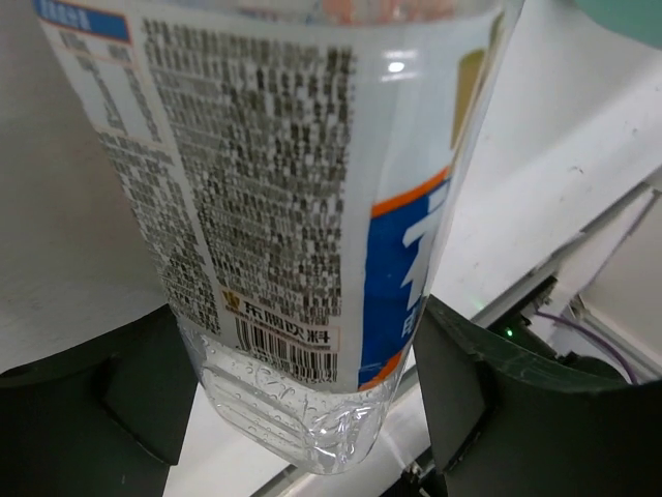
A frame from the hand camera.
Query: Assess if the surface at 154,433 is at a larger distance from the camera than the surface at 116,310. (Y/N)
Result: N
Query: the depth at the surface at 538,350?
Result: 45.8 centimetres
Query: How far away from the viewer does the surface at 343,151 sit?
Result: 4.9 centimetres
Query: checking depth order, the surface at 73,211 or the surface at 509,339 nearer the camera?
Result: the surface at 73,211
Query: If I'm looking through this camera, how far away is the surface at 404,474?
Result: 89.0 centimetres
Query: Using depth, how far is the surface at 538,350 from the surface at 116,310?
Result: 46.2 centimetres
